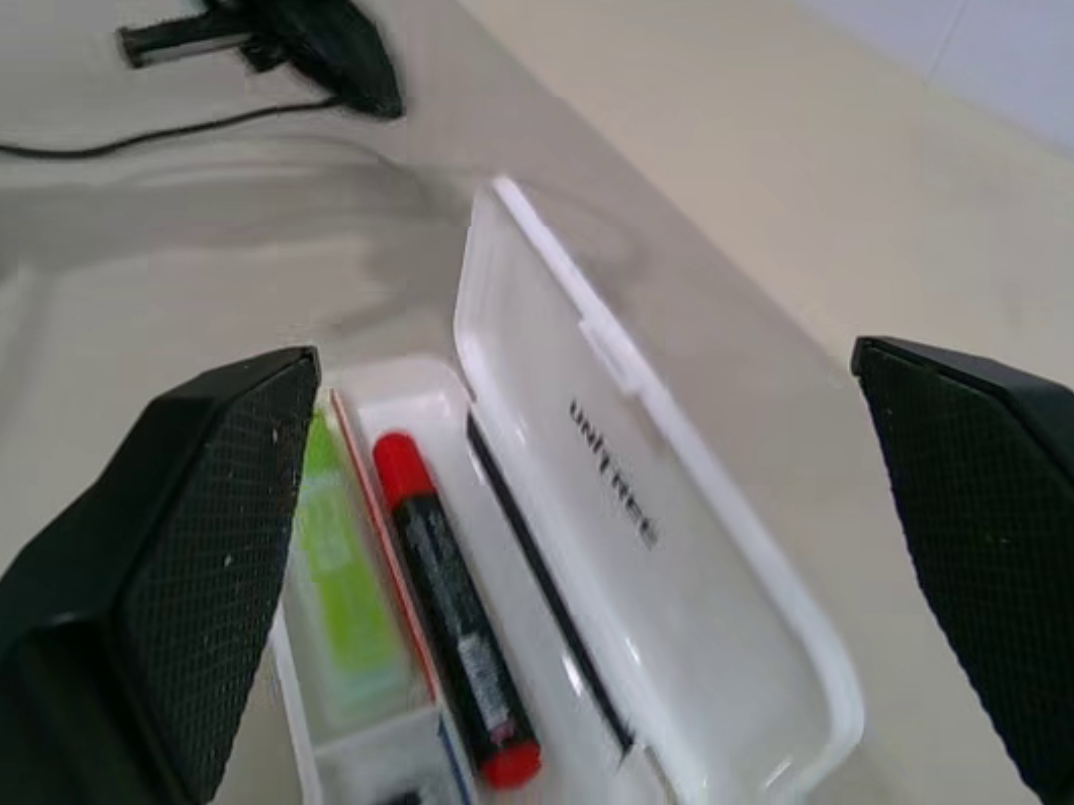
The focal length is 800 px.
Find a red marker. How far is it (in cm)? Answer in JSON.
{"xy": [498, 733], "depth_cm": 21.6}
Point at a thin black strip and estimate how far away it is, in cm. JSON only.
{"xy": [557, 605], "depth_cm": 25.3}
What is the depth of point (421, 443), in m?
0.31
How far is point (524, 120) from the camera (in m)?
0.54
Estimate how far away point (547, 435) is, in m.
0.26
